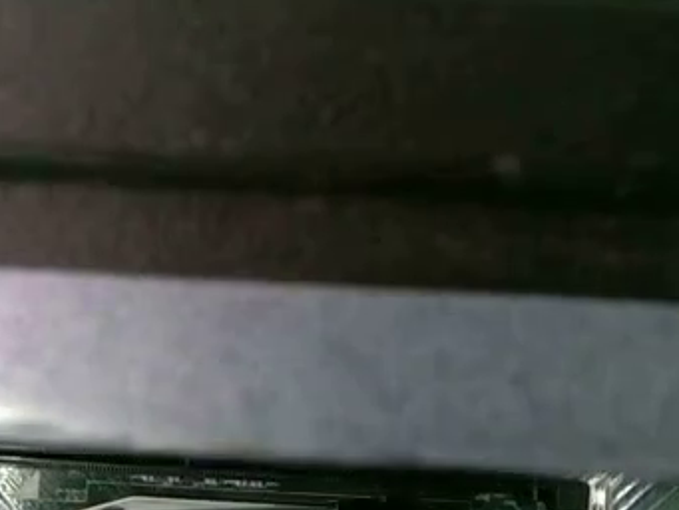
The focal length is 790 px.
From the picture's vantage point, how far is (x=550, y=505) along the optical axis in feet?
0.555

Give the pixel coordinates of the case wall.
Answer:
(339,136)

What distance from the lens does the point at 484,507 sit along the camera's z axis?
17.9 cm

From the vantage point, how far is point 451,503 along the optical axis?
0.178 meters

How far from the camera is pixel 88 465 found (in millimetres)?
176
